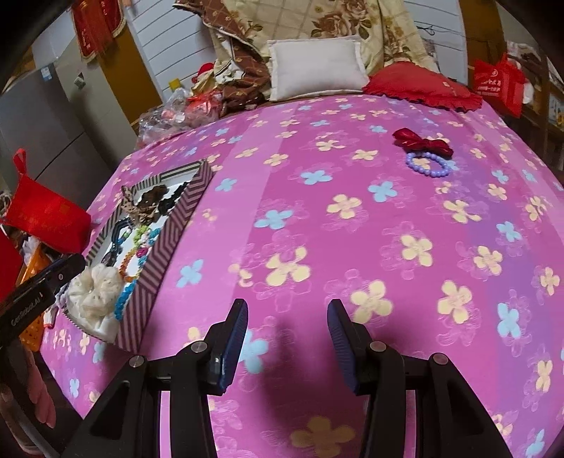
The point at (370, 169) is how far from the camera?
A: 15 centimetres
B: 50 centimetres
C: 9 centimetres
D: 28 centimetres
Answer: D
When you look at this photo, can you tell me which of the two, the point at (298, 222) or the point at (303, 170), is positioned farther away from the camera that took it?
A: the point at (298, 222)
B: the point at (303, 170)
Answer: B
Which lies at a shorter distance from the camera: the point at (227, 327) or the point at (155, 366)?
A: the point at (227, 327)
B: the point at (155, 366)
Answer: B
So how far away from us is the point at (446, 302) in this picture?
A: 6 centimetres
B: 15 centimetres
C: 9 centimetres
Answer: B
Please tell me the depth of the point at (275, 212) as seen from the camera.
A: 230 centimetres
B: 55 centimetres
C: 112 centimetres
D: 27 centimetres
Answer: D
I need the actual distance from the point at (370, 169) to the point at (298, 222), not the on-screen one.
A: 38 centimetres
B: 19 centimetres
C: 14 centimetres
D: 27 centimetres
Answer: C
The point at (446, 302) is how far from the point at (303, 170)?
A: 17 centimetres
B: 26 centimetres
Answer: B
